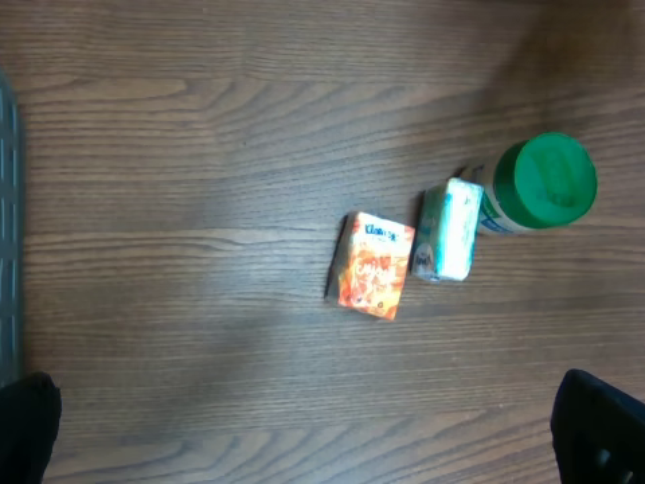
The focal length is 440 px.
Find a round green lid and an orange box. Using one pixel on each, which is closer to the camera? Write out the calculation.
Round green lid: pixel (547, 172), depth ≈ 30.1 cm
Orange box: pixel (374, 250), depth ≈ 33.6 cm
Comparison: 30.1 < 33.6
Answer: round green lid
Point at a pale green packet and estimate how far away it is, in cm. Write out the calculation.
Location: (445, 235)
Edges: (438, 280), (455, 179)
Apparent span = √((455 - 438)² + (280 - 179)²) = 102 px
Actual span ≈ 7.6 cm
Distance from the camera = focal length · actual span / apparent span = 440 · 7.6 / 102 = 32.8 cm
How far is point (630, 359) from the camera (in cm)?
39.5
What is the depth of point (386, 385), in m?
0.36
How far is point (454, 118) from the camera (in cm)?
38.6
